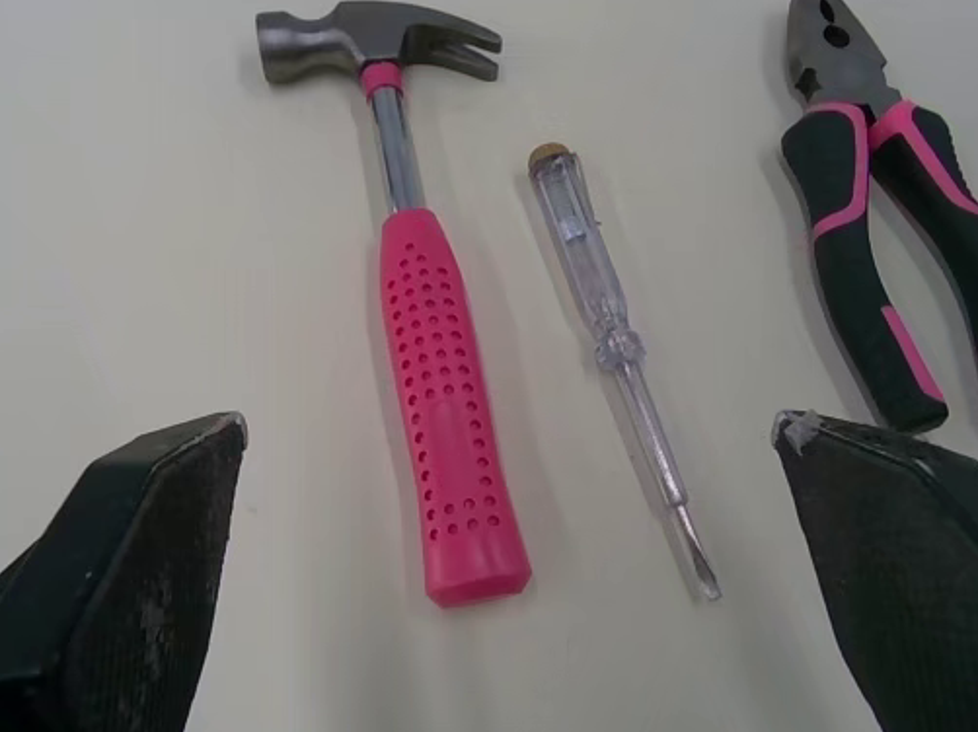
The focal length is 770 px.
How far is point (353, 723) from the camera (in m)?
0.170
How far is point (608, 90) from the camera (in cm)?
24.9
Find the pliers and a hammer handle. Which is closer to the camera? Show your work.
Pliers: pixel (858, 127), depth ≈ 22.3 cm
Hammer handle: pixel (476, 561), depth ≈ 17.2 cm
Depths: 17.2 < 22.3
Closer to the camera: hammer handle
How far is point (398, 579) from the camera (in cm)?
18.3
